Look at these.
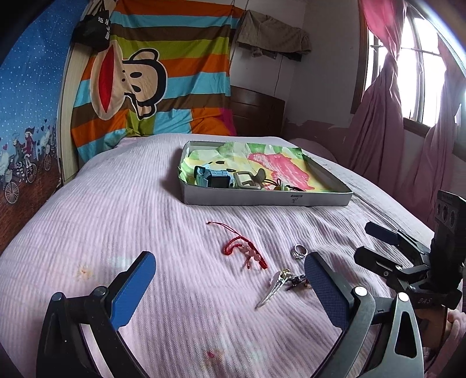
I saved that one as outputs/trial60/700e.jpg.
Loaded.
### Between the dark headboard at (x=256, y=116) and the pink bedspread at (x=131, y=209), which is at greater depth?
the dark headboard

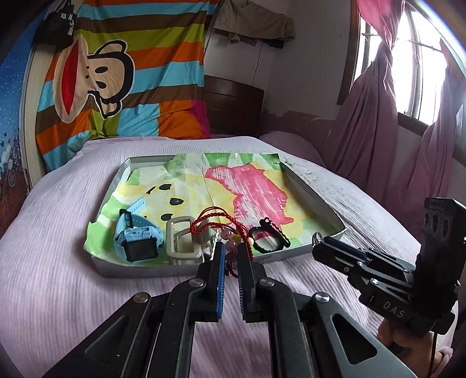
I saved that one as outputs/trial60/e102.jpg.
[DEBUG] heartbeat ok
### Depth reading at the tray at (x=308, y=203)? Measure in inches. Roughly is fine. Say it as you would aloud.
thirteen inches

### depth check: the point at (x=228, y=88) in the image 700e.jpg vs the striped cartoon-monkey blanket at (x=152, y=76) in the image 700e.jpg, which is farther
the point at (x=228, y=88) in the image 700e.jpg

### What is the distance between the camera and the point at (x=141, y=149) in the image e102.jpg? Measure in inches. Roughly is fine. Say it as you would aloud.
fourteen inches

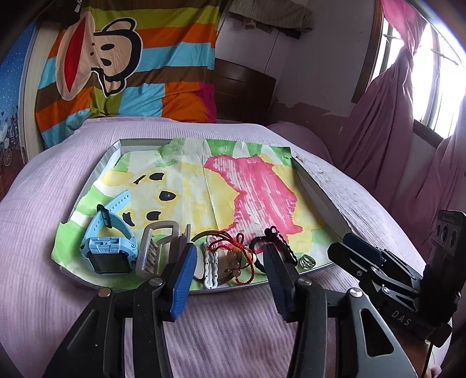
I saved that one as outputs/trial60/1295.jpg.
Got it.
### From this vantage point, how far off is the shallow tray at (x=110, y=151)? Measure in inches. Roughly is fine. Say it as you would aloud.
nine inches

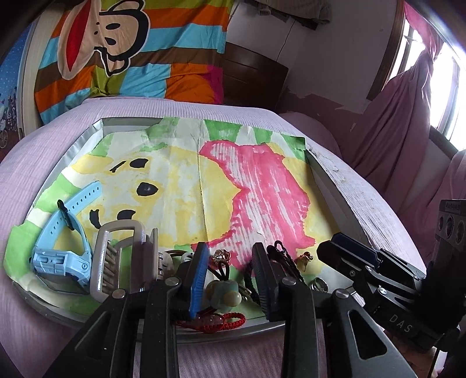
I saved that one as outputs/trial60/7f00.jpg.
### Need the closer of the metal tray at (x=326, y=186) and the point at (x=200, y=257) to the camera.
the point at (x=200, y=257)

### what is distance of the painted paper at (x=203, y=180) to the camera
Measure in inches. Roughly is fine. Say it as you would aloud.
eight inches

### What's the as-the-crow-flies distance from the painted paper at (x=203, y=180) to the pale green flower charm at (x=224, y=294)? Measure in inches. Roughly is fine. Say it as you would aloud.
five inches

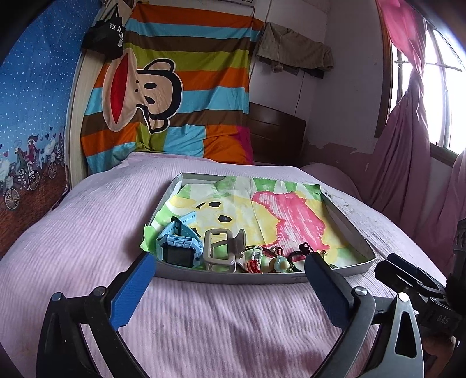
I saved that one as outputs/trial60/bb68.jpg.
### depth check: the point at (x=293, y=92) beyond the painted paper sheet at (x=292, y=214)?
yes

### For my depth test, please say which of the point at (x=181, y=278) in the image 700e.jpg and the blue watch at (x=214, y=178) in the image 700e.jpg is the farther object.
the blue watch at (x=214, y=178) in the image 700e.jpg

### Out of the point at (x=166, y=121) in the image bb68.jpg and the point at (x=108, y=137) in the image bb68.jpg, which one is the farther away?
the point at (x=166, y=121) in the image bb68.jpg

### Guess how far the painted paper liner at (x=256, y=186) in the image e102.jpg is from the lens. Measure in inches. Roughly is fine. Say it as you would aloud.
fourteen inches

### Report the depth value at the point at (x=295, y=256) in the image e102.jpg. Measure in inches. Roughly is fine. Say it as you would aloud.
nine inches

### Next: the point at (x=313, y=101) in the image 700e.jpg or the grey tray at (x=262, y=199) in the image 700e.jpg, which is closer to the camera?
the grey tray at (x=262, y=199) in the image 700e.jpg

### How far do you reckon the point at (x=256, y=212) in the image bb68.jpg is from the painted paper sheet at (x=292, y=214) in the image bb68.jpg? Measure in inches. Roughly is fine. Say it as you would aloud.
three inches

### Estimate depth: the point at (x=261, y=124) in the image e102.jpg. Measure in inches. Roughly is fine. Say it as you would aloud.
sixty-six inches

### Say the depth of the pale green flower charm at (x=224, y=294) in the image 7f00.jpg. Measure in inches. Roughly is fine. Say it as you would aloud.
four inches

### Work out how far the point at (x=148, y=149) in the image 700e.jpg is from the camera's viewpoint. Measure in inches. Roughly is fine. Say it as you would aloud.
fourteen inches

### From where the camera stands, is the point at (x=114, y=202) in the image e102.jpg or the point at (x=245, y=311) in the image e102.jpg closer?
the point at (x=245, y=311) in the image e102.jpg

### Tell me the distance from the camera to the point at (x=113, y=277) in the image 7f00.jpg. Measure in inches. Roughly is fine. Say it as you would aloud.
four inches

